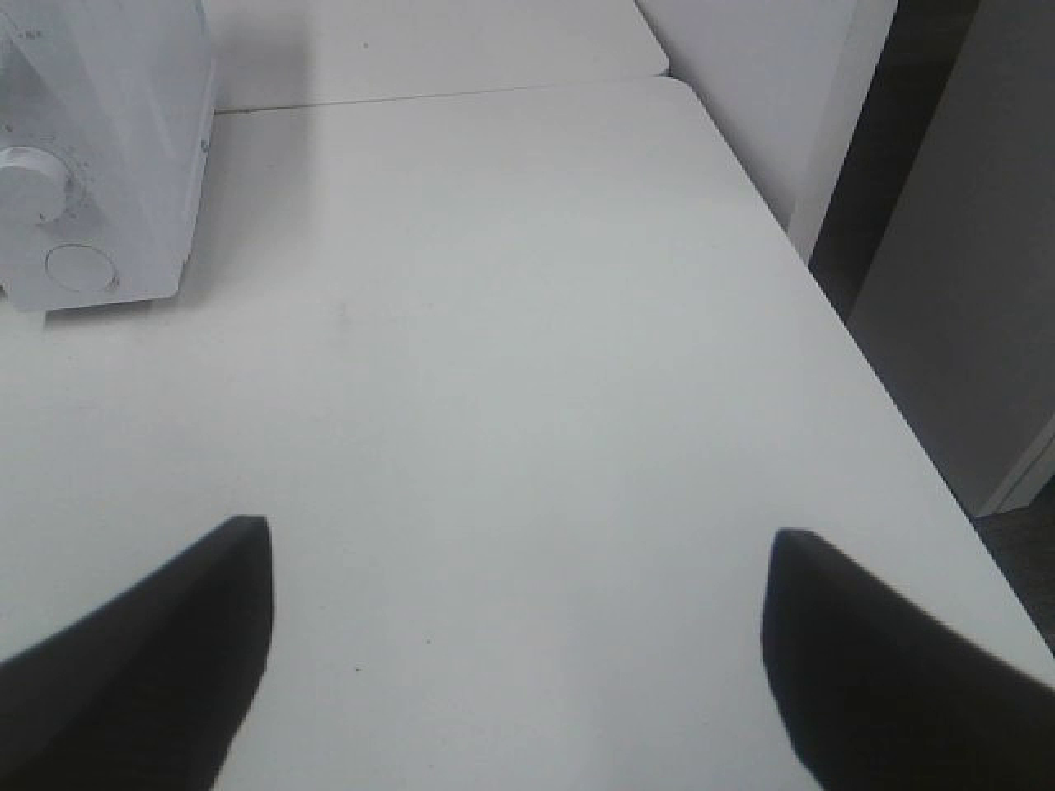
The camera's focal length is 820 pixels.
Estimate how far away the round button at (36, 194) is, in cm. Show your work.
Actual size ≈ 3.9 cm
Edges: (36, 149), (36, 223)
Size in pixels = 223 - 149 = 74 px
Depth = focal length × actual size / size in pixels = 820 × 3.9 / 74 = 43.2 cm
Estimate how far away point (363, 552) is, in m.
0.402
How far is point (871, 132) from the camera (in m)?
2.006
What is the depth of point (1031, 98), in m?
1.019
